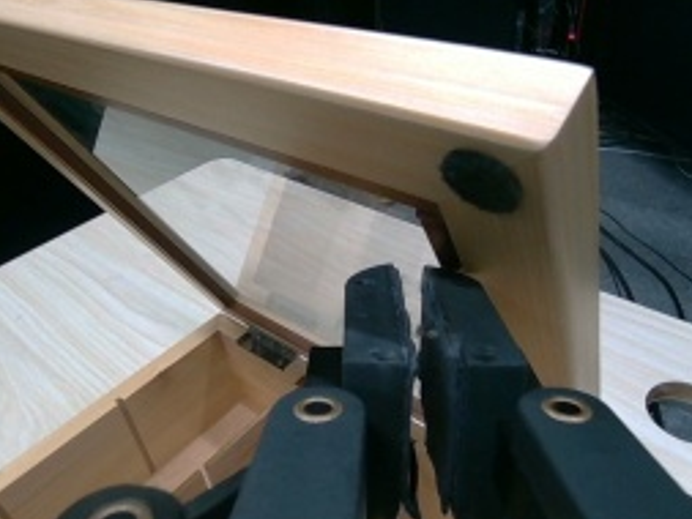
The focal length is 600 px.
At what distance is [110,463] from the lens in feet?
1.054

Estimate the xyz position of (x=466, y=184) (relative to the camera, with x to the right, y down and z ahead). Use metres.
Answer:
(0.016, -0.010, 0.081)

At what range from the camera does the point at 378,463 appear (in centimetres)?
7.8

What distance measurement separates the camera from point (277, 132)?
0.101m

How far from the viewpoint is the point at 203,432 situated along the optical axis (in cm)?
37.5

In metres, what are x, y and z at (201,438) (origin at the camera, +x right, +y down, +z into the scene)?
(-0.091, 0.113, 0.372)

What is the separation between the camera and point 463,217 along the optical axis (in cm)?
8.9

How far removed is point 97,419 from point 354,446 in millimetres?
280

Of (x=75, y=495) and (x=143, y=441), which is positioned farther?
(x=143, y=441)

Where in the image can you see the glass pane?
(231, 208)

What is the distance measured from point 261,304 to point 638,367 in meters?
0.265

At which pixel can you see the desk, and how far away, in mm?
(690, 413), 388 mm

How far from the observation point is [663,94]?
6.192 feet

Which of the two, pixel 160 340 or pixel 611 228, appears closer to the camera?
pixel 160 340

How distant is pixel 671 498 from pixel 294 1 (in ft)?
5.324

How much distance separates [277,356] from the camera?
332mm

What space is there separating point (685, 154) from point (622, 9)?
19.92 inches

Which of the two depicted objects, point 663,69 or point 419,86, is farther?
point 663,69

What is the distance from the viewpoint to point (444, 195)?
0.087 m
